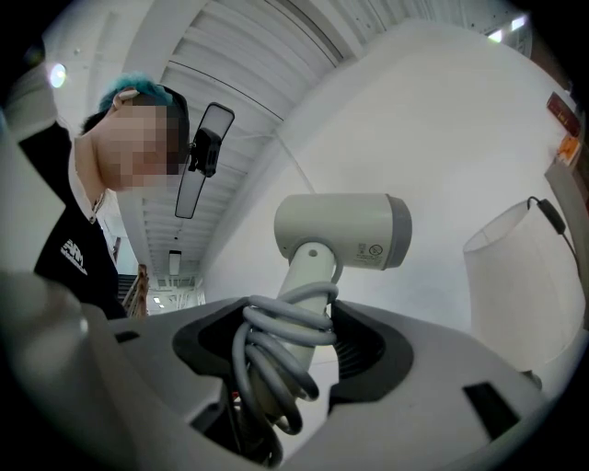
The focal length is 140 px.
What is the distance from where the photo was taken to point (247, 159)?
1.373m

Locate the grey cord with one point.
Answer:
[275,355]

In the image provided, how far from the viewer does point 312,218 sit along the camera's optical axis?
10.6cm

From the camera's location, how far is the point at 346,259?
10.8 centimetres

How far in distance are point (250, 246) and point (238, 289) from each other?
1.785 feet

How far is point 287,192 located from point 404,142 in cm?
76.6

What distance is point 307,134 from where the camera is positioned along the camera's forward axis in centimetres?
88.8

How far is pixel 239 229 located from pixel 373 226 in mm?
1532

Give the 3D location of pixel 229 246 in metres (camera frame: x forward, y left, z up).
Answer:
(1.653, 0.809, -0.169)

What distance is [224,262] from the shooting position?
5.757ft

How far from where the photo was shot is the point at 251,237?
1.277 meters

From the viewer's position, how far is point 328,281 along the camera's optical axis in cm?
9.5

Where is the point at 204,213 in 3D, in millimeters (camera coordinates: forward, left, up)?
(1818, 1303, 277)

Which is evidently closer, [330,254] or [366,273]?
[330,254]

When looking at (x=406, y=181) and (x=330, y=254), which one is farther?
(x=406, y=181)

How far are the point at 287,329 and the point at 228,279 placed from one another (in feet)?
5.960

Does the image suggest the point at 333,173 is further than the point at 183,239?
No

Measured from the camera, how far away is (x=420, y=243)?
1.401 feet
